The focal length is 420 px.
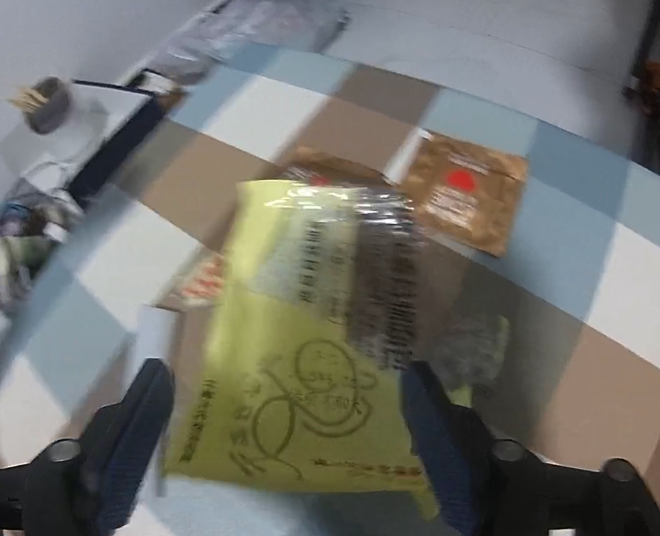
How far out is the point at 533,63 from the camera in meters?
0.816

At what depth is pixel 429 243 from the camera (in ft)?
0.637

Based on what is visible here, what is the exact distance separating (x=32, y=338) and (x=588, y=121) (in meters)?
0.962

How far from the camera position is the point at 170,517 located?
15.5 centimetres

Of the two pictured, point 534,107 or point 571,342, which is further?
point 534,107

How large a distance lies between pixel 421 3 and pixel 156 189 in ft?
3.558

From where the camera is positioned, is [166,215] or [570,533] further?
[166,215]

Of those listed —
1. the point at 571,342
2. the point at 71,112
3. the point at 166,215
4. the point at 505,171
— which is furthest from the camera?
the point at 71,112

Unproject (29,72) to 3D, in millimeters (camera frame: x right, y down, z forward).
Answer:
(-661, -439, 672)

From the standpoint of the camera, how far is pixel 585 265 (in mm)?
175

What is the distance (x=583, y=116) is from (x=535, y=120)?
703mm

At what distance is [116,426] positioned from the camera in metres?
0.075

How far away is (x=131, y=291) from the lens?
0.687 ft

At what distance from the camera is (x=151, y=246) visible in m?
0.220

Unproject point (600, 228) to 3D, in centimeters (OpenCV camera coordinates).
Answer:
(14.0, -1.9, 18.0)

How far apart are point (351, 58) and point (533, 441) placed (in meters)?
0.940

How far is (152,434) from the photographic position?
87 millimetres

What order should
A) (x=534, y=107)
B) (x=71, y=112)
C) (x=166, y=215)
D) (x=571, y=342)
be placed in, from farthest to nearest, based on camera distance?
1. (x=534, y=107)
2. (x=71, y=112)
3. (x=166, y=215)
4. (x=571, y=342)

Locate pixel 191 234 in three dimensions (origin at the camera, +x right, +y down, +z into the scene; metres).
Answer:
(-0.076, -0.018, 0.219)

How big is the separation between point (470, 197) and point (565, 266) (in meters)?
0.059

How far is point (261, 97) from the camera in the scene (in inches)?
10.17

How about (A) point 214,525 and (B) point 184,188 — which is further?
(B) point 184,188

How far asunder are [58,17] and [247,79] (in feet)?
2.603
